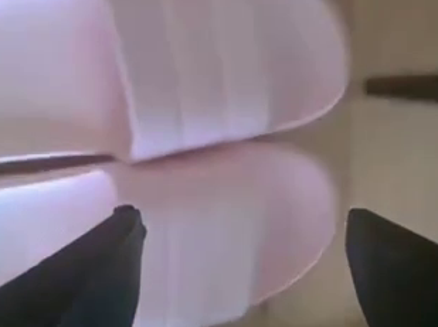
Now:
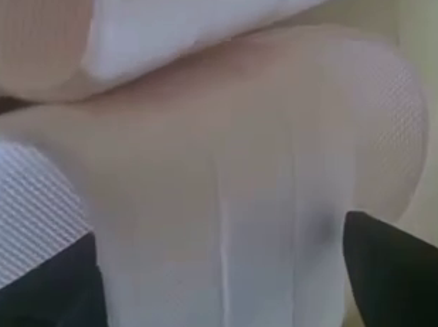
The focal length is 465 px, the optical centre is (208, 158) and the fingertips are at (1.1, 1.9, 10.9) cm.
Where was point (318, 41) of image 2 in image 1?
[269, 153]
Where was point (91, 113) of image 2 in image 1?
[135, 171]
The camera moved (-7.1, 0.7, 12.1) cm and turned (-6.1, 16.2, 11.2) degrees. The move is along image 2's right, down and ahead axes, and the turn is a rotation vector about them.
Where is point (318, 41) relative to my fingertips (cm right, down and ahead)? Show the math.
Same point in image 1: (269, 153)
Lens distortion: small
Without the rotation = (269, 153) rotated by (6.1, -16.2, -11.2) degrees = (130, 104)
Disparity in x = 130 − 318 = -188 px
Pixels from centre = 130 − 208 = -78 px
Depth = (focal length × move right − pixels from centre × move ahead) ÷ disparity = (465 × (-7.1) − (-78) × 12.1) ÷ (-188) = (-3301.5 − (-943.8)) ÷ (-188) = -2357.7 ÷ (-188) = 12.5 cm
Right of the camera = (x − centre x) × depth ÷ focal length = (318 − 208) × 12.5 ÷ 465 = 3.0 cm
Down from the camera = (y − centre y) × depth ÷ focal length = (41 − 158) × 12.5 ÷ 465 = -3.1 cm
From the fingertips = (right, down, depth) − fingertips = (3.0, -3.1, 12.5) − (1.1, 1.9, 10.9) = (1.9, -5.0, 1.6) cm
Between the fingers? no
